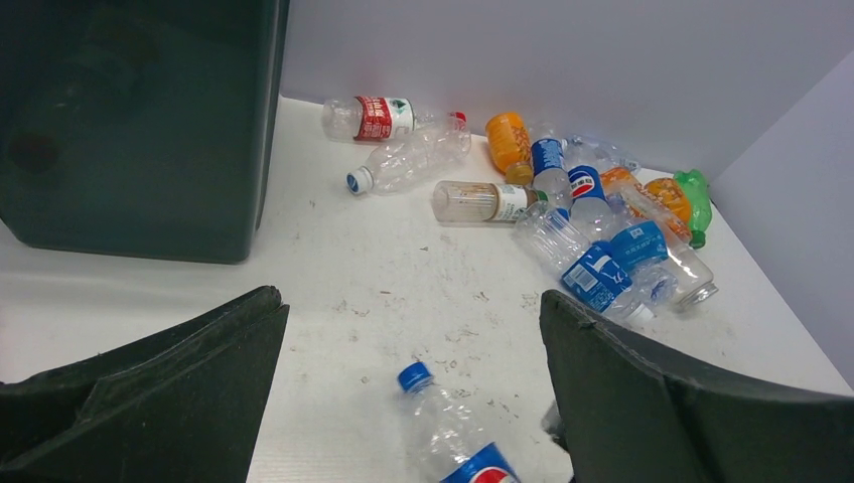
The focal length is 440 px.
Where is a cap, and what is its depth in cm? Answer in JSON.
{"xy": [413, 376], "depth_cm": 39.4}
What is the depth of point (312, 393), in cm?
40.8
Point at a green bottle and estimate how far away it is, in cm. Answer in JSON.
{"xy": [692, 181], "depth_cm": 79.0}
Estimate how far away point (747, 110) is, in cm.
80.6
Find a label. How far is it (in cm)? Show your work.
Pixel: (594, 279)
Edge pixels: (577, 261), (615, 298)
Apparent size = √((615 - 577)² + (298 - 261)²) = 53 px
Real size ≈ 6.7 cm
Depth = focal length · real size / apparent size = 440 · 6.7 / 53 = 55.6 cm
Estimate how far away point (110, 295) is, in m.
0.409
